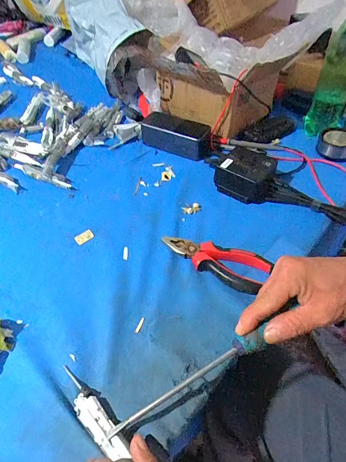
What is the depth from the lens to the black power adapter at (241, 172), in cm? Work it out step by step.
Edges: (215, 167), (268, 189)
Real size parallel to the image plane: about 9.5 cm
Size in the image = sqrt((268 - 215)^2 + (189 - 167)^2) = 57 px
Focal length: about 310 px
Distance from the camera = focal length * real size / size in the image = 310 * 9.5 / 57 = 51.7 cm
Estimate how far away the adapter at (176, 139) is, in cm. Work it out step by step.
Edges: (141, 125), (209, 146)
Real size parallel to the image plane: about 13.9 cm
Size in the image = sqrt((209 - 141)^2 + (146 - 125)^2) = 71 px
Distance from the camera = focal length * real size / size in the image = 310 * 13.9 / 71 = 60.7 cm
